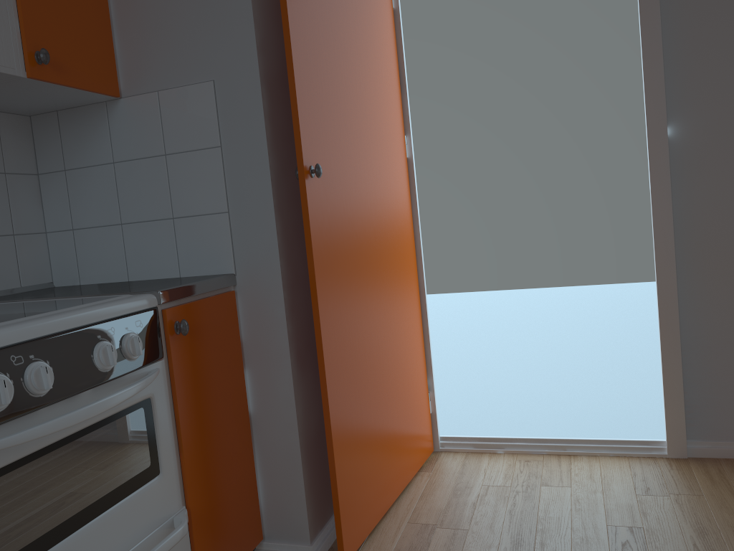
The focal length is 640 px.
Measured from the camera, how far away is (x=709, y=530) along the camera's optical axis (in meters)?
1.82

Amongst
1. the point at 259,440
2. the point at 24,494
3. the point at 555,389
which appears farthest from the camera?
the point at 555,389

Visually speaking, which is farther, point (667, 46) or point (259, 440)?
point (667, 46)

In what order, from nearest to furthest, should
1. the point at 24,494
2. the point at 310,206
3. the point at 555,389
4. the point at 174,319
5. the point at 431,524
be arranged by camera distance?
1. the point at 24,494
2. the point at 174,319
3. the point at 310,206
4. the point at 431,524
5. the point at 555,389

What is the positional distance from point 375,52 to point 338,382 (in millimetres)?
1187

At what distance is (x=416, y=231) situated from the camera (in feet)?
8.38

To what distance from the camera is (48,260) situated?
6.72 feet

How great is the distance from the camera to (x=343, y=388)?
186 centimetres

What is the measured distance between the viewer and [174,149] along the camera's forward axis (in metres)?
1.86

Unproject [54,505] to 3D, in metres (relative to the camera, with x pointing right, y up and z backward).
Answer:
(-0.54, -0.43, -1.16)

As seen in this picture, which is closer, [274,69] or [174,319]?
[174,319]

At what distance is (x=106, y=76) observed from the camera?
1.84 m

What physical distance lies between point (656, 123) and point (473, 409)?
477 centimetres

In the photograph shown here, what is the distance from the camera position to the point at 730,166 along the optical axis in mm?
2199

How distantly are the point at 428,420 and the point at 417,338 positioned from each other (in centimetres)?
35

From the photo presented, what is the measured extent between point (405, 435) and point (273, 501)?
0.61 metres

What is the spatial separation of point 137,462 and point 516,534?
3.78 feet

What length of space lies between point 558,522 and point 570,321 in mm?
9274

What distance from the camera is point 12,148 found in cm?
195

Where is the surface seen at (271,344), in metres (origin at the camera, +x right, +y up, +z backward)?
(-0.22, -0.22, -1.82)

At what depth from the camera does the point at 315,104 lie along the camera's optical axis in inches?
71.0

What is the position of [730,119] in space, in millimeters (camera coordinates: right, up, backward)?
(1313, 511, -2183)

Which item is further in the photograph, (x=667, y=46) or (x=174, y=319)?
(x=667, y=46)
